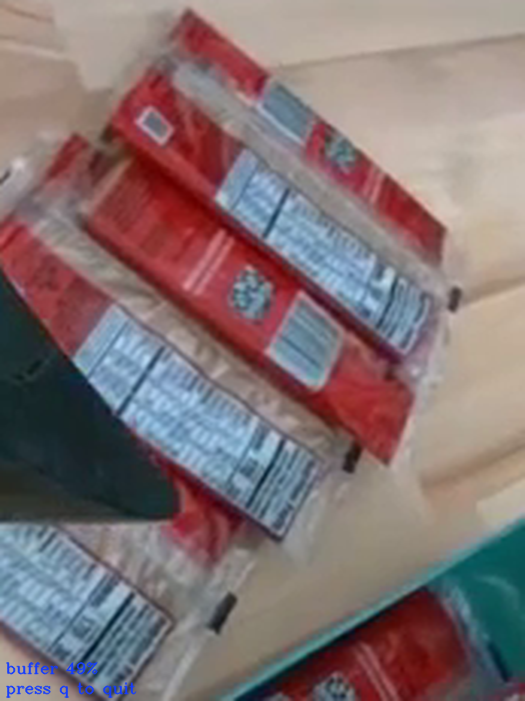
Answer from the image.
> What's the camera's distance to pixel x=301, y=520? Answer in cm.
About 40.2 centimetres from the camera.
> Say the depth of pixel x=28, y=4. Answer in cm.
Estimated at 45.1 centimetres.
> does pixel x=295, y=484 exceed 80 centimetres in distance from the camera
No
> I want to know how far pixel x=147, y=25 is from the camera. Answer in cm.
Pixel x=147, y=25 sits about 47.6 centimetres away.
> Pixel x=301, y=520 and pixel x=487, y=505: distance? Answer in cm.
Estimated: 11.8 centimetres.
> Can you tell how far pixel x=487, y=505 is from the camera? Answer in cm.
Maybe 47.3 centimetres.
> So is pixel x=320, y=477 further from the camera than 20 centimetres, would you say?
Yes
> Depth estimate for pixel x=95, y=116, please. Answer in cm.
44.7 centimetres from the camera.
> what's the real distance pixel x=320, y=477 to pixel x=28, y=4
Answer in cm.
It's about 23.3 centimetres.
